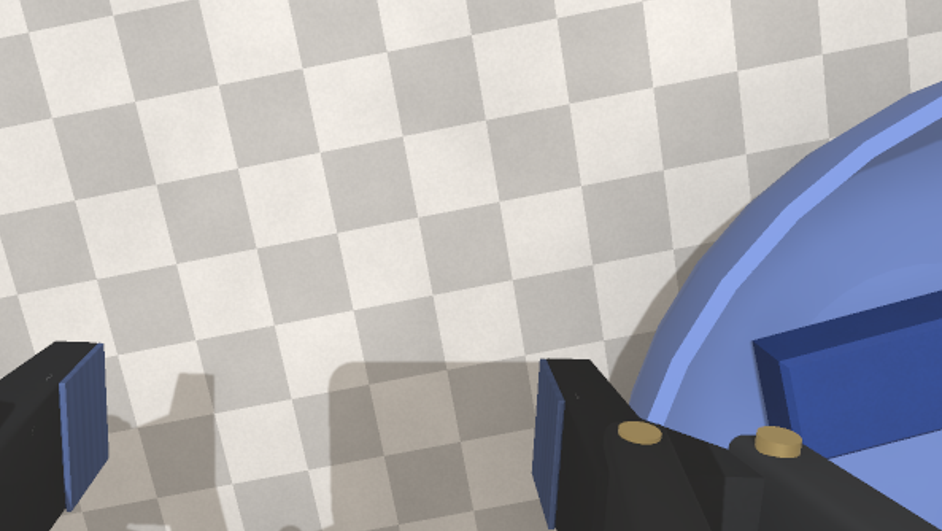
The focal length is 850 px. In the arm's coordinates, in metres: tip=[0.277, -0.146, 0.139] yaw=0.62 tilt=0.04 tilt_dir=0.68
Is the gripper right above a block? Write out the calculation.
Block: at (863, 375)
Going straight down, the gripper lands at: (338, 272)
Offset right in the image ≈ 0.113 m
Offset up in the image ≈ -0.014 m
Image right, in the arm's axes = (cos(yaw), sin(yaw)) = (cos(0.62), sin(0.62)) = (0.814, 0.581)
Image up, in the arm's axes = (-sin(yaw), cos(yaw)) = (-0.581, 0.814)
Move = offset right * image right + offset up * image up = 0.113 * (0.814, 0.581) + (-0.014) * (-0.581, 0.814) = (0.100, 0.054) m
Goal = tip + move = (0.277, -0.146) + (0.100, 0.054) = (0.377, -0.092) m
Length of the move = sqrt(0.100^2 + 0.054^2) = 0.114 m
Lined up (within 0.02 m)? 0.114 >= 0.02, so no
